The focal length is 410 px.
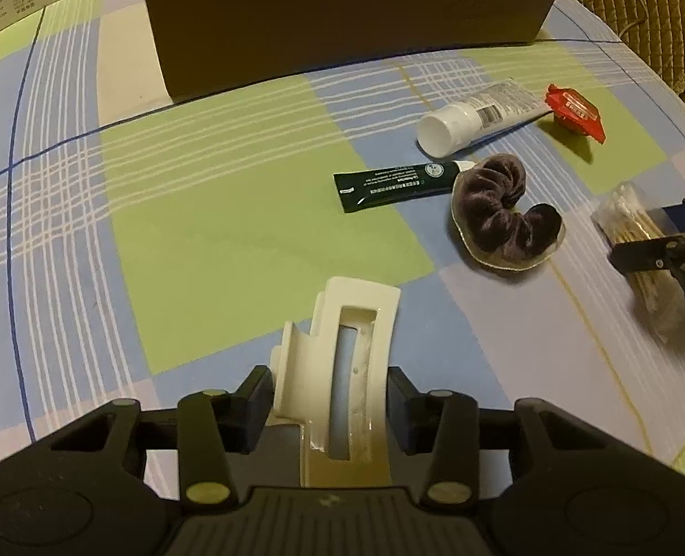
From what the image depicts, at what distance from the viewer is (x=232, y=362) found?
173 mm

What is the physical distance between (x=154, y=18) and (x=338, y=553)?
241 mm

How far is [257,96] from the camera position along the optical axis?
24.4cm

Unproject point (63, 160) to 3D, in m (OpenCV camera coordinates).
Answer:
(-0.175, -0.074, 0.206)

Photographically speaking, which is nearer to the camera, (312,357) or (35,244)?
(312,357)

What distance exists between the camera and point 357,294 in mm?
156

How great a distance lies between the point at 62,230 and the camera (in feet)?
0.615

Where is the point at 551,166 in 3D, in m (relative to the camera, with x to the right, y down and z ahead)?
(0.145, -0.076, 0.249)

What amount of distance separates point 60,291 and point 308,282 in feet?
0.426

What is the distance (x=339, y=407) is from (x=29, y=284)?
17.4cm

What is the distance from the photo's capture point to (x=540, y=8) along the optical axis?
274mm

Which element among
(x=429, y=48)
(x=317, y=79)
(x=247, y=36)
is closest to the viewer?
(x=247, y=36)

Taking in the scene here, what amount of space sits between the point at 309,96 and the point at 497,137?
0.129 meters

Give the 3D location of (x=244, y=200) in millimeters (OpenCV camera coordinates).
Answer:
(-52, -41, 209)

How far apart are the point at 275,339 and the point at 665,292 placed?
240 millimetres

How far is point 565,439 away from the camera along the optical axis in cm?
7.8

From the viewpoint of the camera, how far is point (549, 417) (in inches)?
3.28

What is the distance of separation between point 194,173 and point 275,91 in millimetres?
83

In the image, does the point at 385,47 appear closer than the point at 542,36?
Yes

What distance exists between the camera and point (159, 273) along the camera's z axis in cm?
18.6

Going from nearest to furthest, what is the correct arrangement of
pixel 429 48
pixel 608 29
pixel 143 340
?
pixel 143 340 < pixel 429 48 < pixel 608 29

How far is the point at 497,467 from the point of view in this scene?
0.159 m

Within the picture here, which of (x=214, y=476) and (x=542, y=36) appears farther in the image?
(x=542, y=36)
